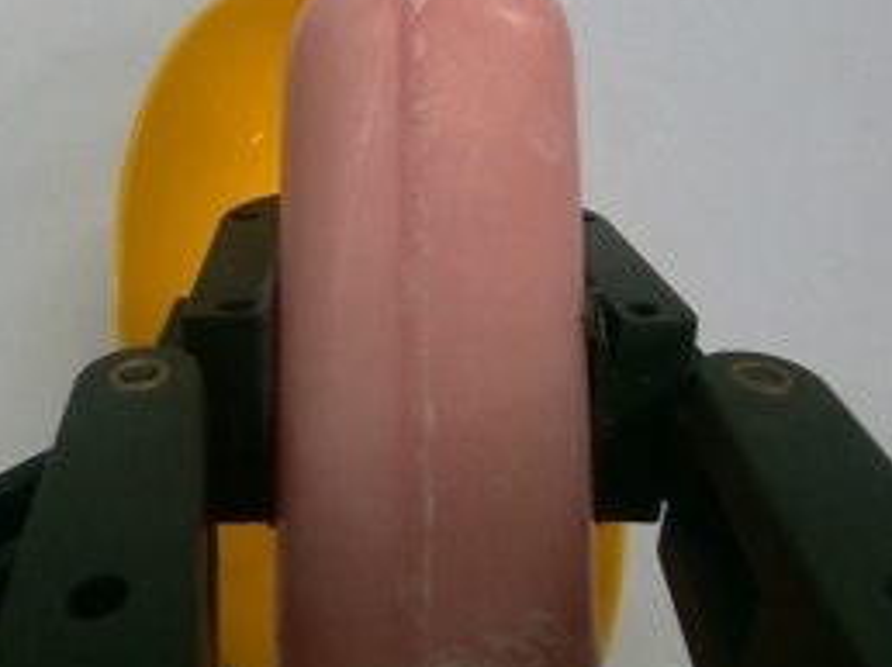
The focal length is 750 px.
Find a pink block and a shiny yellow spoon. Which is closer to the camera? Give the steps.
Pink block: at (433, 388), depth: about 7.5 cm
Shiny yellow spoon: at (205, 157), depth: about 13.3 cm
Depths: 7.5 < 13.3
Answer: pink block
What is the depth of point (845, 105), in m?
0.196
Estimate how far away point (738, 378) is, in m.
0.075
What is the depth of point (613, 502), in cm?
8.5
